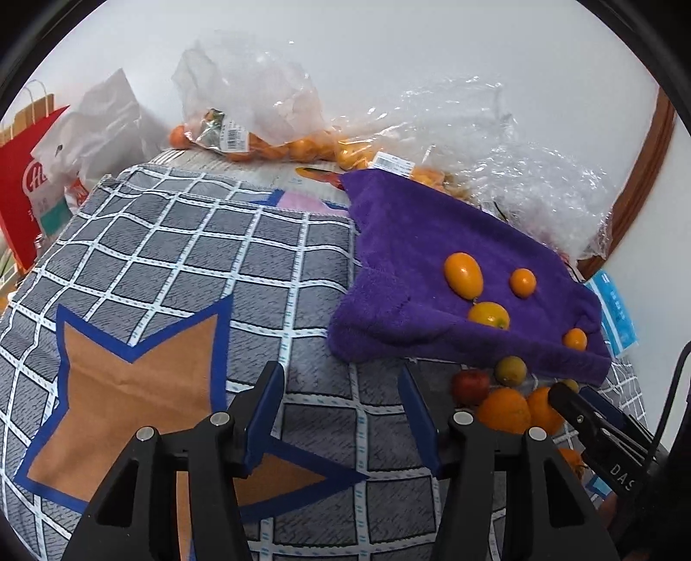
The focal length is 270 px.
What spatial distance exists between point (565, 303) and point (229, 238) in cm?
41.2

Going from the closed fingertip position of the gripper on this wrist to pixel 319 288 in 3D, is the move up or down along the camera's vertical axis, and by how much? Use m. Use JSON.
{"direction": "up", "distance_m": 0.042}

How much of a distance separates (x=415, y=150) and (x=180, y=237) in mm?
314

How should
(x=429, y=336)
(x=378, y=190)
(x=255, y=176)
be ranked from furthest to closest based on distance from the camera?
(x=255, y=176) → (x=378, y=190) → (x=429, y=336)

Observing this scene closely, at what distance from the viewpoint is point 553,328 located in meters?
0.24

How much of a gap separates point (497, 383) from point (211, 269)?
221mm

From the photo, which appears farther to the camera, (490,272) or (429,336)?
(490,272)

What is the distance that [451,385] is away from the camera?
0.15 meters

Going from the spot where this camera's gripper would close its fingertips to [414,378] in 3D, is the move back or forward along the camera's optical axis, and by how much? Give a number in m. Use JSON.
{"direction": "back", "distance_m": 0.032}

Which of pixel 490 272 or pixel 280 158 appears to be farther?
pixel 280 158

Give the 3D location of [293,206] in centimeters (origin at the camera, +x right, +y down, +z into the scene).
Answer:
(-4.6, -8.9, 23.7)

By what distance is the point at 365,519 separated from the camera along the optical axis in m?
0.09

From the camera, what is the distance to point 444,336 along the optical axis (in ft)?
0.49

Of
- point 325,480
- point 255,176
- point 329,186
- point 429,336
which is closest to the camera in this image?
point 325,480

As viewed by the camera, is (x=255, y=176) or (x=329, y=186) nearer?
(x=255, y=176)

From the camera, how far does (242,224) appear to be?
201 millimetres

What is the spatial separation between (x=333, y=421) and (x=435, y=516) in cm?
7.8

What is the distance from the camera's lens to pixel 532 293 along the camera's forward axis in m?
0.27

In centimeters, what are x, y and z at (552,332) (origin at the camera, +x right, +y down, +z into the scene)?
(24.1, 3.7, 23.2)

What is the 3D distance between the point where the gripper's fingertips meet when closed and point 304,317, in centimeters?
4.2

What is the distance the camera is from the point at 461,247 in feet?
0.91

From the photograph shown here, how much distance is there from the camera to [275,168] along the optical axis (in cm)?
28.3

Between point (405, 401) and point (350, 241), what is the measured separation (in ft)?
0.49

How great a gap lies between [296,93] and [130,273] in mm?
235

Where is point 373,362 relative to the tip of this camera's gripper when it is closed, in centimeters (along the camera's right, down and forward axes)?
(1.9, 0.2, 2.3)

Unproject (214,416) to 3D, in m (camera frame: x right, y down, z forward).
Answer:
(-0.041, 0.038, 0.073)

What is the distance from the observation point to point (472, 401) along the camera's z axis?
0.14 m
